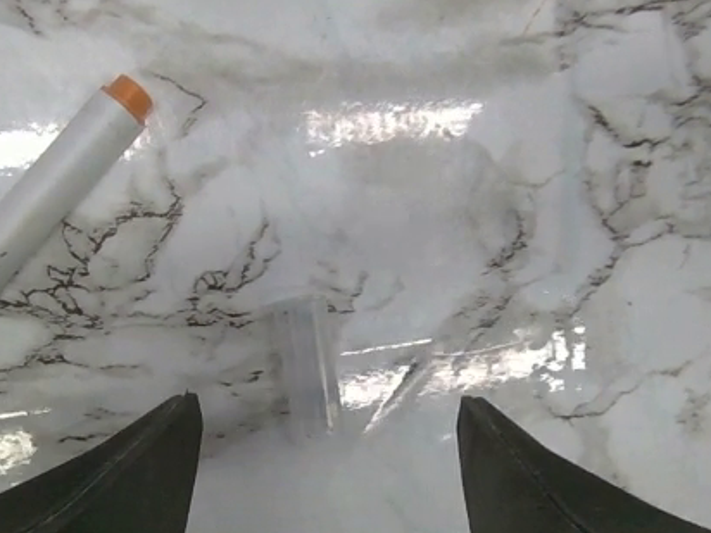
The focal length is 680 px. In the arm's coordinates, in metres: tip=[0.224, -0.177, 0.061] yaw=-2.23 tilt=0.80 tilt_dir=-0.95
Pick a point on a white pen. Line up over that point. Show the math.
White pen: at (109, 121)
Going straight down, the gripper lands at: (289, 375)
Gap right in the image ~ -0.045 m
Gap up in the image ~ 0.068 m
Image right, in the arm's axes = (cos(yaw), sin(yaw)) = (cos(-2.23), sin(-2.23)) = (-0.612, -0.790)
Image up, in the arm's axes = (-sin(yaw), cos(yaw)) = (0.790, -0.612)
Move = gap right * image right + gap up * image up = -0.045 * (-0.612, -0.790) + 0.068 * (0.790, -0.612) = (0.081, -0.006) m
Target = tip + move = (0.224, -0.177) + (0.081, -0.006) = (0.305, -0.183) m
Distance to move = sqrt(0.081**2 + (-0.006)**2) = 0.081 m
Lined up before moving (within 0.02 m)? 0.081 >= 0.02, so no
